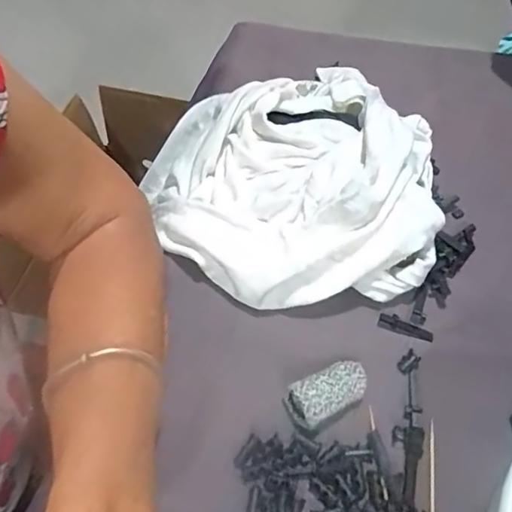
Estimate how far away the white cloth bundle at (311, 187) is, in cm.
37.5
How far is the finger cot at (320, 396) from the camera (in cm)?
29.2
